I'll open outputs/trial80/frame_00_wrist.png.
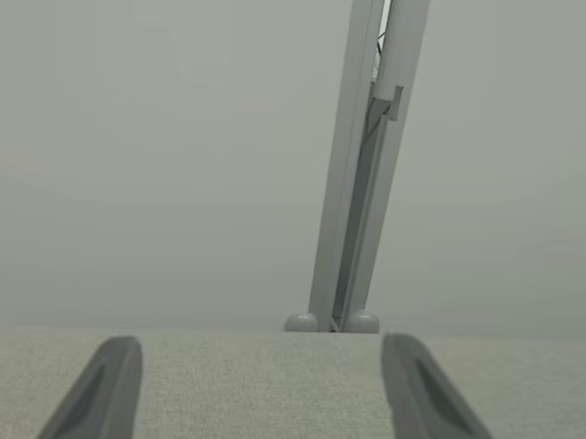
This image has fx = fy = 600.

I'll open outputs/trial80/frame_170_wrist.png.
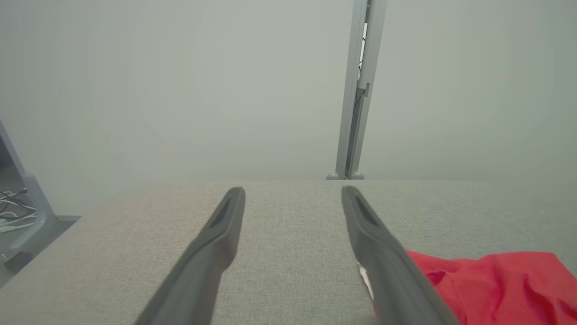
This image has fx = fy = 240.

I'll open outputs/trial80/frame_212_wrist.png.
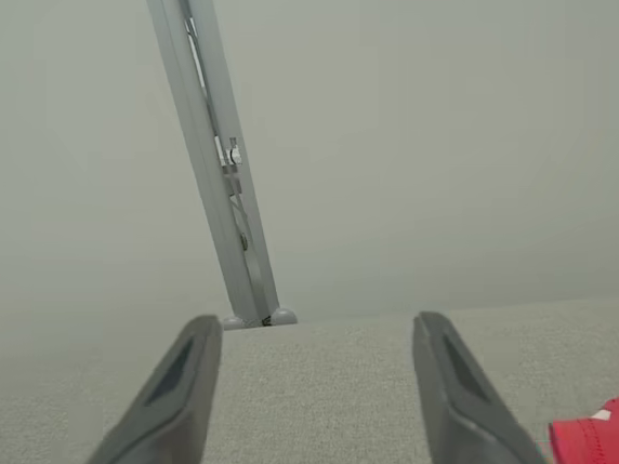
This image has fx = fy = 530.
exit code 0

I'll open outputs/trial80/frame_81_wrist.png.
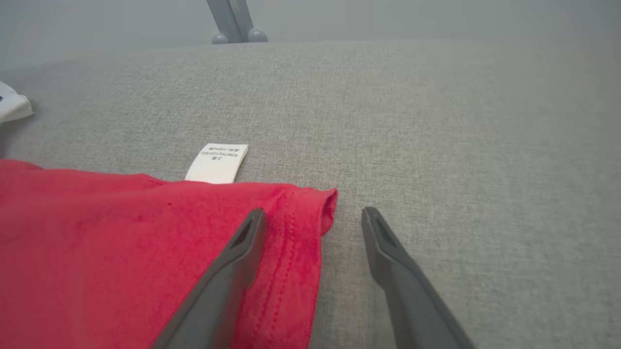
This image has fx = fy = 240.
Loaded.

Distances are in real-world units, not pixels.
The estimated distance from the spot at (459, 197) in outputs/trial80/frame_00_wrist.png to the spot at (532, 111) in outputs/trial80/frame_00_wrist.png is 11.8 cm.
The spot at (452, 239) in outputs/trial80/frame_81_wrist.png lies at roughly 10.6 cm from the camera.
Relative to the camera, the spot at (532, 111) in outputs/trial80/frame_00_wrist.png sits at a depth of 68.6 cm.
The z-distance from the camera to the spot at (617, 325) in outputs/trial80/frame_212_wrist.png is 41.0 cm.
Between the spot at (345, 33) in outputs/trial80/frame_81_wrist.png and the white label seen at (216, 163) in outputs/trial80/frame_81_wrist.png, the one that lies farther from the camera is the spot at (345, 33) in outputs/trial80/frame_81_wrist.png.
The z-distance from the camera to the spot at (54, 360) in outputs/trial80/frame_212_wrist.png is 51.5 cm.
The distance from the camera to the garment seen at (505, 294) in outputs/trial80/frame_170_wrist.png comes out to 17.6 cm.
